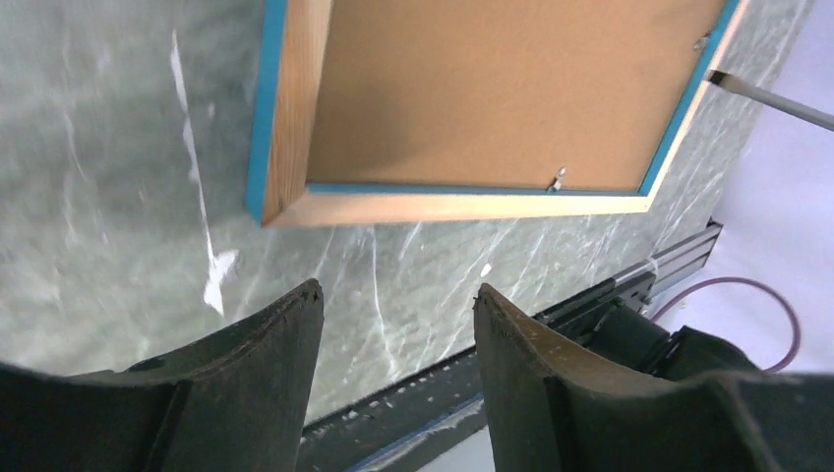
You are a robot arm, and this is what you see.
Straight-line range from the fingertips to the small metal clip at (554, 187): 16.8 cm.
